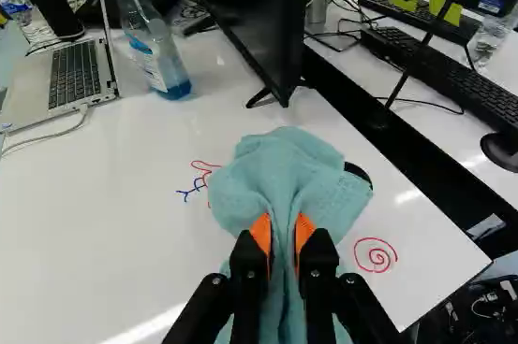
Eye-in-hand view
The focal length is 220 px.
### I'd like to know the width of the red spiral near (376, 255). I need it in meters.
Approx. 0.056 meters.

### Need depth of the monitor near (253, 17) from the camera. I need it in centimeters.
Approx. 35.7 centimeters.

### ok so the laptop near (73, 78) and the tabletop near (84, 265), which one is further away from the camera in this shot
The laptop.

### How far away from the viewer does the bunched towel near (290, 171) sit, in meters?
Approx. 0.192 meters.

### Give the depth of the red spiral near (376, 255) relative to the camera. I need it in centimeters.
Approx. 28.3 centimeters.

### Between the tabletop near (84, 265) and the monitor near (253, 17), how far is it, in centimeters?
Approx. 43.0 centimeters.

